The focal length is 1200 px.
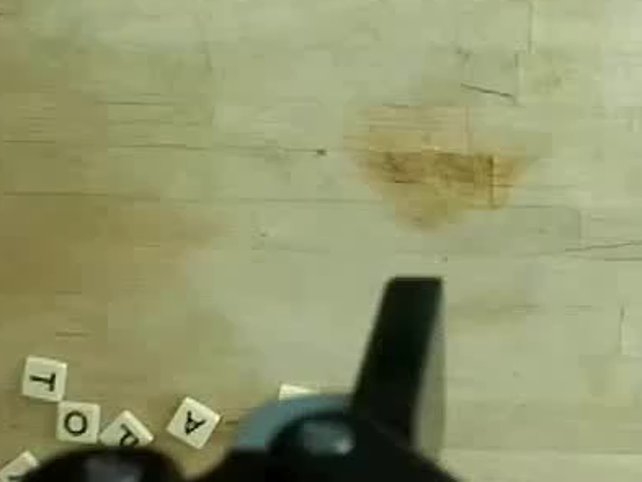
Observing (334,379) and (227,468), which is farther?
(334,379)

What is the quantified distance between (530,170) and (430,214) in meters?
0.050

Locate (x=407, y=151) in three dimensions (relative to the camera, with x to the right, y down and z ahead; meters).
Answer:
(0.040, -0.041, 0.544)

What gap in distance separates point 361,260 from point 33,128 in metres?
0.160

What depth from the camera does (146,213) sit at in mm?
573

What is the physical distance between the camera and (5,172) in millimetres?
582

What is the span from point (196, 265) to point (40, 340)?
83 mm

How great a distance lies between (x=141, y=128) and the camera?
56.6 cm

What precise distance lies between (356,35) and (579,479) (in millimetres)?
231

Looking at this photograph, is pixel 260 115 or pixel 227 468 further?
pixel 260 115

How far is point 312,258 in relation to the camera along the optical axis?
0.562 metres

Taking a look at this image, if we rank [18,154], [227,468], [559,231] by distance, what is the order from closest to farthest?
[227,468] → [559,231] → [18,154]

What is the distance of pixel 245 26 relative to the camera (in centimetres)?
54.8

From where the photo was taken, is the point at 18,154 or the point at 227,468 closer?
the point at 227,468

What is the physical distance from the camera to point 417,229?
0.550 metres

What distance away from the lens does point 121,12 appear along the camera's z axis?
21.96 inches

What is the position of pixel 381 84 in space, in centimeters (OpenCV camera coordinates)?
(2.8, -7.1, 54.0)

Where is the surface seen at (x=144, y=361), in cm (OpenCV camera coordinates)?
(-8.0, 5.6, 58.7)

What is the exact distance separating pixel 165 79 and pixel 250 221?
0.074 meters

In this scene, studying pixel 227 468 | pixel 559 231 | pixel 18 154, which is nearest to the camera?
pixel 227 468

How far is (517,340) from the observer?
1.804 ft

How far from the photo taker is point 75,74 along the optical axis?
567mm

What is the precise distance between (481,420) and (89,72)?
239mm
